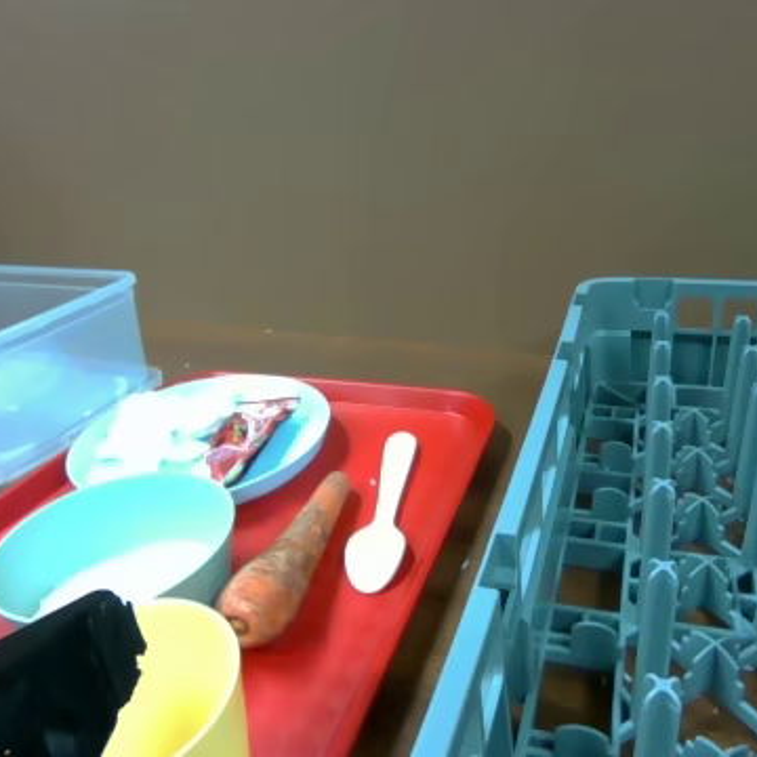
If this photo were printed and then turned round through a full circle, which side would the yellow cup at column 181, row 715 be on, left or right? left
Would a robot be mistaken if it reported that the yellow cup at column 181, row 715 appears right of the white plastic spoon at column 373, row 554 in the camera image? yes
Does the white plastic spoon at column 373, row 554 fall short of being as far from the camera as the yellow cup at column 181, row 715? no
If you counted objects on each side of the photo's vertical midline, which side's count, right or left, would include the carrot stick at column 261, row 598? left
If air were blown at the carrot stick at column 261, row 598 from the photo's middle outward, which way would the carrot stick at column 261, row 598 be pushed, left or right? left
